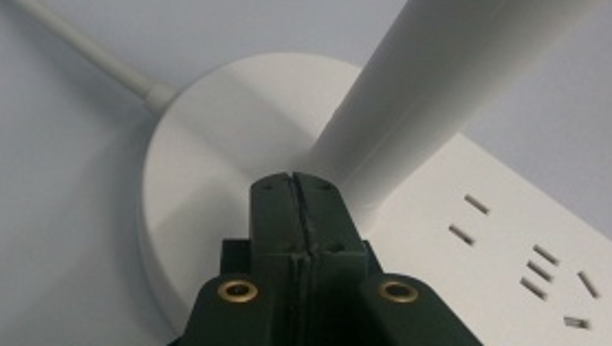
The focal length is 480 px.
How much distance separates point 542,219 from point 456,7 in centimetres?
10.3

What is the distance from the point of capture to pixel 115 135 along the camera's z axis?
153mm

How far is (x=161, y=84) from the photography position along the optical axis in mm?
152

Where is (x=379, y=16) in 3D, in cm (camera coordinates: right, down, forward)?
(3.3, -7.2, 22.7)

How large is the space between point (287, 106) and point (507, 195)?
0.238ft

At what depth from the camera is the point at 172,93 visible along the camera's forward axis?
15.0cm

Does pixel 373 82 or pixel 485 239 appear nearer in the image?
pixel 373 82

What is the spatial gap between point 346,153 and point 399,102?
0.013 m

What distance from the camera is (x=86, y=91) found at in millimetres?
157

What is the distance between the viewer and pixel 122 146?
0.498 feet

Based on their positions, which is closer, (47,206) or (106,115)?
(47,206)

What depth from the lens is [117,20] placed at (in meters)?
0.177

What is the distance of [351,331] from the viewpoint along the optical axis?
77 millimetres

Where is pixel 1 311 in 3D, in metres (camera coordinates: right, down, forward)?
(-0.081, 0.037, 0.117)

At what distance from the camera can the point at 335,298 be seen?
7.7 centimetres

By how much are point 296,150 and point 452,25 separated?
0.228 ft

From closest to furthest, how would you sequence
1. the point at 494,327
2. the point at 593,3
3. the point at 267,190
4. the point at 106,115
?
the point at 593,3, the point at 267,190, the point at 494,327, the point at 106,115

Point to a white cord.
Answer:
(45, 23)
